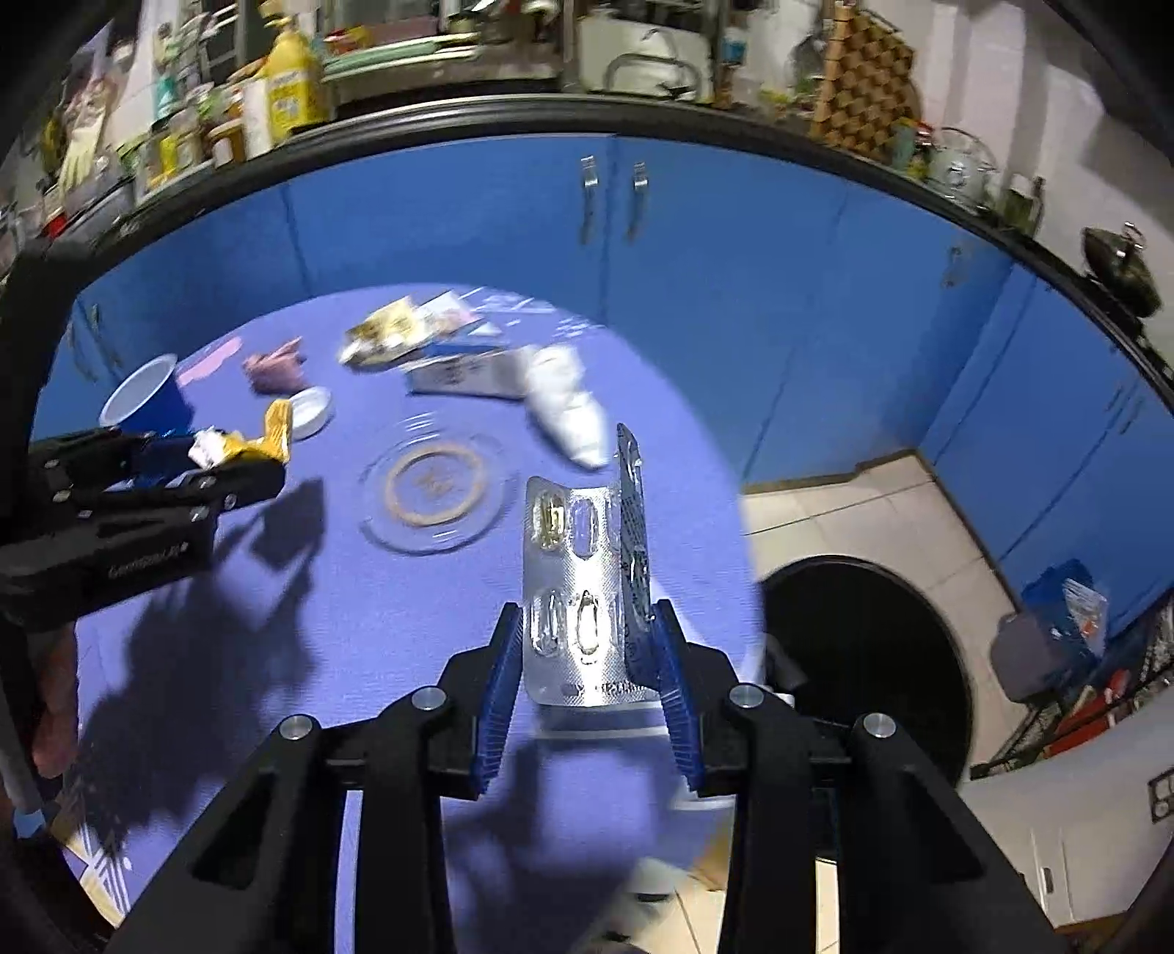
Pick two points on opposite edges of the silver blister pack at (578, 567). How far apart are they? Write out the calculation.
Actual span ~ 3.8 cm
Edges: (523, 571), (647, 563)
Span in pixels = sqrt((647 - 523)**2 + (571 - 563)**2) = 124 px
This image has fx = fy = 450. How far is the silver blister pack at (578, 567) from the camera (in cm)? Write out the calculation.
Distance from the camera = focal length * actual span / span in pixels = 450 * 3.8 / 124 = 13.8 cm
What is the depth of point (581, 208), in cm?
44.0
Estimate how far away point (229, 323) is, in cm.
39.6
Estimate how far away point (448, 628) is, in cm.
17.8
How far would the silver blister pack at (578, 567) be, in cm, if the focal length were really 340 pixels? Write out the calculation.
Distance from the camera = focal length * actual span / span in pixels = 340 * 3.8 / 124 = 10.4 cm
